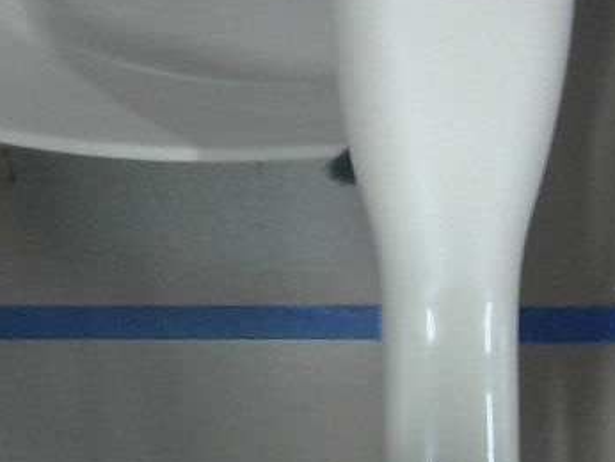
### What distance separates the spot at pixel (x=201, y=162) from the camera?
213 mm

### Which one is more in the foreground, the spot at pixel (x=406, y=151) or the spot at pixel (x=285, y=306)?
The spot at pixel (x=406, y=151)

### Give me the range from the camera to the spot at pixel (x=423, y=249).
136 mm

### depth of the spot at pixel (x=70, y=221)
223 mm

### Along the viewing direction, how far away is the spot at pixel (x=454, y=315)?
135 mm

